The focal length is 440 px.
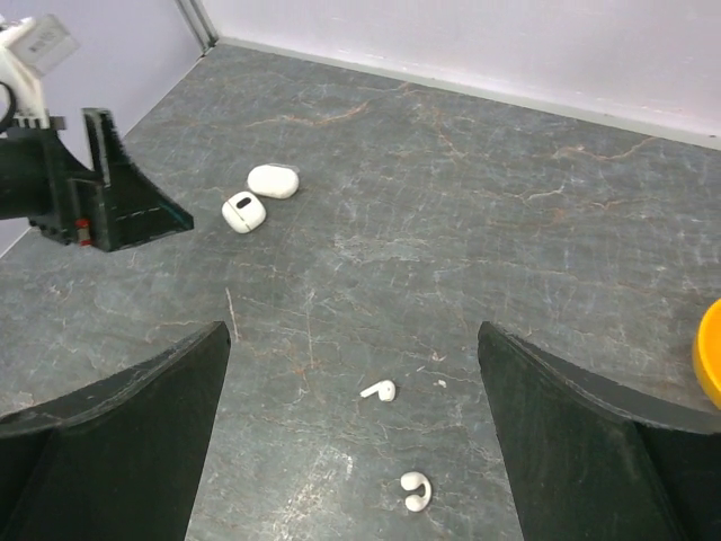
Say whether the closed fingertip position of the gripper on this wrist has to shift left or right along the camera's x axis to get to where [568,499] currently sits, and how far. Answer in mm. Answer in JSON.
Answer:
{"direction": "right", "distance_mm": 44}

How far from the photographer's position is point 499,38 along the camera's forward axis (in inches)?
20.42

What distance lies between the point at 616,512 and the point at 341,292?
0.39 metres

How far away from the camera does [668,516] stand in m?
0.06

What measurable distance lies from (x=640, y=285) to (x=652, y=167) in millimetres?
144

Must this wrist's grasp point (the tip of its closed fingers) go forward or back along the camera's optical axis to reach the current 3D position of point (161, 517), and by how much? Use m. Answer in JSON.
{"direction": "back", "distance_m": 0.051}

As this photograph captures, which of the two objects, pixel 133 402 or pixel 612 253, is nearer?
pixel 133 402

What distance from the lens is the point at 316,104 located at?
61.9 centimetres

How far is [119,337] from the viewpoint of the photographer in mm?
487

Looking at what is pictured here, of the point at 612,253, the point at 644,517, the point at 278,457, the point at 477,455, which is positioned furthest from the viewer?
the point at 612,253

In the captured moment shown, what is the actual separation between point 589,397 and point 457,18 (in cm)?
55.8

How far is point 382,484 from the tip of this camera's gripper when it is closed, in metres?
0.26

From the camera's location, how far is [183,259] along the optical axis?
0.53 metres

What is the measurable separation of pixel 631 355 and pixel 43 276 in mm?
667

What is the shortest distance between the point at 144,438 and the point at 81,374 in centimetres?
46.7

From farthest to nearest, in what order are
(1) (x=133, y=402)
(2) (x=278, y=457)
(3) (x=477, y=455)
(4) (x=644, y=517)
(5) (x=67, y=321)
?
(5) (x=67, y=321) > (2) (x=278, y=457) > (3) (x=477, y=455) > (1) (x=133, y=402) > (4) (x=644, y=517)

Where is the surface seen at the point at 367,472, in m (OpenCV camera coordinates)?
(0.008, 0.167, 0.364)

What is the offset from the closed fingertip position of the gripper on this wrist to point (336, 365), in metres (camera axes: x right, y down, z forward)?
(-0.019, 0.068, 0.268)

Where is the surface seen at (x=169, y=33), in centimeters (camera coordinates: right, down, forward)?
(-32.8, -41.3, 75.7)

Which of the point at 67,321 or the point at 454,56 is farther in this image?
the point at 454,56

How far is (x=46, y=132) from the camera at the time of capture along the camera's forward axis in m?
0.30

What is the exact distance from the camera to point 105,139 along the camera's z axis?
30.0cm

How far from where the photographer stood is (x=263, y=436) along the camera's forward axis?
1.307 ft

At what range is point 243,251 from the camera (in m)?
0.51

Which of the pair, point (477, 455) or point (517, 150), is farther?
point (517, 150)

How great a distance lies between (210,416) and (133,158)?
62.7 centimetres

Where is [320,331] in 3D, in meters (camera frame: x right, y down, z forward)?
(-0.037, 0.060, 0.438)
